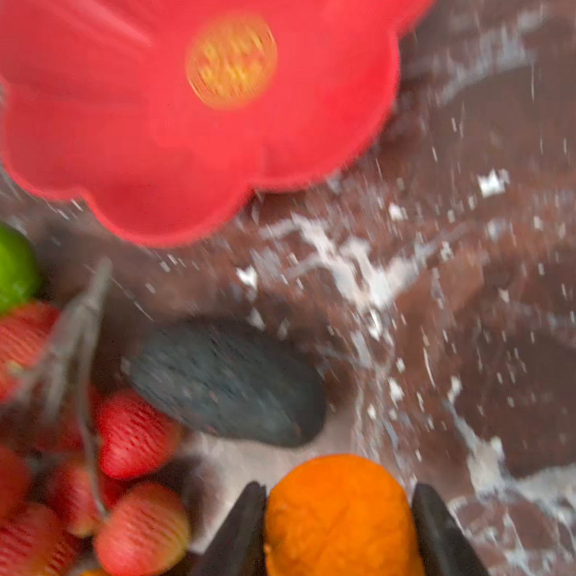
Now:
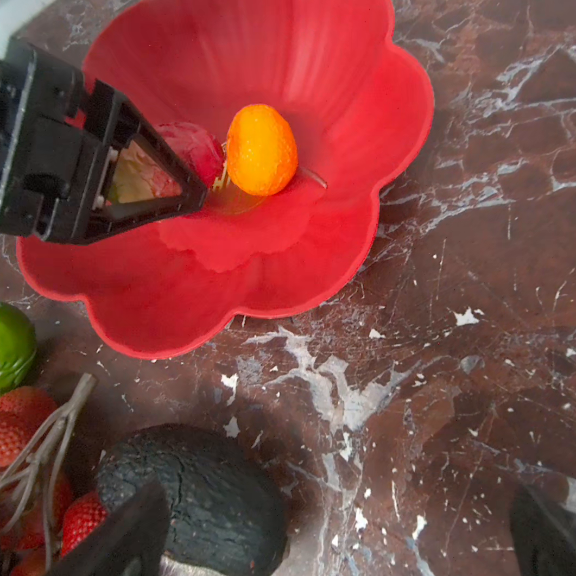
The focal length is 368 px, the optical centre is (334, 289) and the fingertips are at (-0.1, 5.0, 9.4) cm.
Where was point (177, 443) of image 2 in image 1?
[206, 326]
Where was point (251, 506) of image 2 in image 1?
[289, 376]
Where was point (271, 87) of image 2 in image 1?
out of view
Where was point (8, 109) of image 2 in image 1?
out of view
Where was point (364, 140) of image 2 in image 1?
out of view
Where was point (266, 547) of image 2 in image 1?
[309, 411]
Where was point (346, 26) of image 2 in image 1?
out of view
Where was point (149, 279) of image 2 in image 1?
[148, 175]
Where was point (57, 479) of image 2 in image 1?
[88, 377]
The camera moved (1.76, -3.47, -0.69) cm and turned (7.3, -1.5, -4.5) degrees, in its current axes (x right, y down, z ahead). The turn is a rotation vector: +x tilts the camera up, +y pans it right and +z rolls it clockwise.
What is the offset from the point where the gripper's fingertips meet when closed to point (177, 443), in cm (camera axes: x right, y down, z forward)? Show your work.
Same point in image 1: (206, 326)
Lens distortion: small, but non-square pixels can throw off triangulation
Depth ~ 16.9 cm
Right of the camera ~ -7.2 cm
Down from the camera ~ 6.6 cm
From the fingertips = (right, down, depth) - fingertips = (-7.2, 6.6, 16.9) - (-0.1, 5.0, 9.4) = (-7.1, 1.6, 7.5) cm
Between the fingers? no
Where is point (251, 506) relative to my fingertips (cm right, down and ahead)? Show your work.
Same point in image 1: (289, 376)
Lens distortion: small, but non-square pixels can throw off triangulation
Depth ~ 15.9 cm
Right of the camera ~ -3.6 cm
Down from the camera ~ 8.8 cm
From the fingertips = (right, down, depth) - fingertips = (-3.6, 8.8, 15.9) - (-0.1, 5.0, 9.4) = (-3.5, 3.8, 6.5) cm
Between the fingers? no
